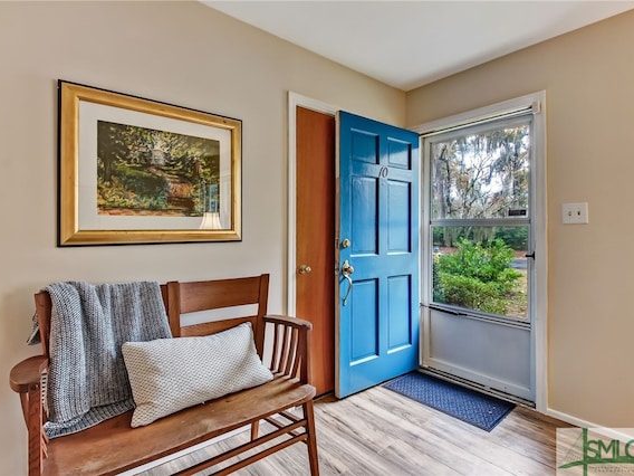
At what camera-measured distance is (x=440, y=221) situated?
2.74m

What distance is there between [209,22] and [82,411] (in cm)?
182

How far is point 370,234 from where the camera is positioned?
7.92 feet

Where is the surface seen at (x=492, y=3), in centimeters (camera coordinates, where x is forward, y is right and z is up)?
(175, 88, 118)

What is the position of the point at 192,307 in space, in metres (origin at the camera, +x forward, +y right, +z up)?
(1.59, -0.58, -0.32)

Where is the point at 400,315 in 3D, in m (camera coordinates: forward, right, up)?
(2.62, 0.63, -0.59)

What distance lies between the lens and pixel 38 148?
1.32 meters

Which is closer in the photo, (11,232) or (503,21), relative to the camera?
(11,232)

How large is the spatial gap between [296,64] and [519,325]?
222 centimetres

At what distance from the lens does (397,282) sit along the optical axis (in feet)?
8.51

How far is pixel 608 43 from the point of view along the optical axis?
1.88 m

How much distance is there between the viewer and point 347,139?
2.26m

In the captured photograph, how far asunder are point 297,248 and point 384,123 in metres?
1.18

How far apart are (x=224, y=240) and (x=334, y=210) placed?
824mm

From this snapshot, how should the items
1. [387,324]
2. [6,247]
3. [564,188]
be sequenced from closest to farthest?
[6,247]
[564,188]
[387,324]

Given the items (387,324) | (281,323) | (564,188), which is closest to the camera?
(281,323)

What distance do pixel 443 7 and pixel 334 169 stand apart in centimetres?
105

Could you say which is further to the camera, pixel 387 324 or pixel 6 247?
pixel 387 324

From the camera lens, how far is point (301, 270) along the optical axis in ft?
7.18

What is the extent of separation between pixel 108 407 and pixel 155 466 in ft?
1.86

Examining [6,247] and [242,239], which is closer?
[6,247]

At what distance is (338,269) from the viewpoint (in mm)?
2253

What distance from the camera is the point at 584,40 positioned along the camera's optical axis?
1.96 m
